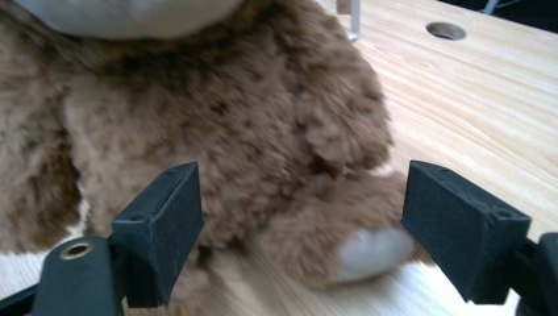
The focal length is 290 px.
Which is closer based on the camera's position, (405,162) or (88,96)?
(88,96)

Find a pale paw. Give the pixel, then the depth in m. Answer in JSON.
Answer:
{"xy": [373, 253], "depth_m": 0.145}

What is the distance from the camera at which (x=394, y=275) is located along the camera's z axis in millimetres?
177

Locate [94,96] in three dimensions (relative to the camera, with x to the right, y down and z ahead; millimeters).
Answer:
(-92, -30, 142)

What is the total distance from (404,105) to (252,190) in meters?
0.19

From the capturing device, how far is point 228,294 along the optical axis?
0.561ft

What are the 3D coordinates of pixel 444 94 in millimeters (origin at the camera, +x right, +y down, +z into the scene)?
(168, -64, 288)

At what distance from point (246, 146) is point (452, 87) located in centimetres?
25.0

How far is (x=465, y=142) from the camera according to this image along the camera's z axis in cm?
24.5

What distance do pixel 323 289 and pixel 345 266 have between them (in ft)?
0.11

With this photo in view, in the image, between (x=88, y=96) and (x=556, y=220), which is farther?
(x=556, y=220)

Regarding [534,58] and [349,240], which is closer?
[349,240]

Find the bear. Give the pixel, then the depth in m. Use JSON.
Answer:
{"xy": [217, 124], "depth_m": 0.154}

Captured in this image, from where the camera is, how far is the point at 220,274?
7.01 inches

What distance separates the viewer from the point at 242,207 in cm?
16.4

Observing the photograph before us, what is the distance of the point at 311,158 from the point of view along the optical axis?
0.17m

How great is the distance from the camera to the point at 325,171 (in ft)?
0.56

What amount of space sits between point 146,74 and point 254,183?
0.08m

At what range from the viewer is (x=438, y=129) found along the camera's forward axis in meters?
0.26
